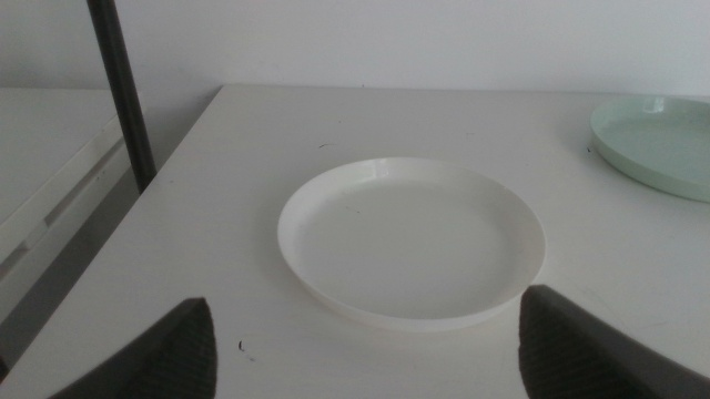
the dark upright pole relative to the jaws, all three axes please
(Unit: millimeters) left by 200 mm / up by 3 mm / forward by 331 mm
Please estimate how far the white bowl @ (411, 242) lies ahead of the gripper tips along its pointing axis. (Unit: millimeters) 245 mm
Based on this wrist cam shot, is the white bowl left of where the TCP is now? no
